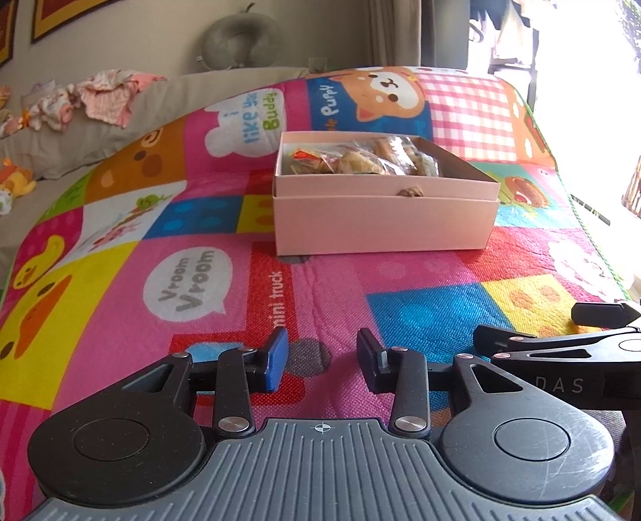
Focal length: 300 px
The surface at (384, 73) or the surface at (108, 211), which one's closer?
=> the surface at (108, 211)
If you stretched a string from the surface at (348, 409) straight to the surface at (502, 354), how long would it be?
=> ~78 millimeters
How far apart are the surface at (183, 307) and the surface at (108, 211) in real space, point to point?
=> ~334 millimeters
Can you tell if the surface at (502, 354) is closer to the camera than the surface at (472, 333)? (Y/N)
=> Y
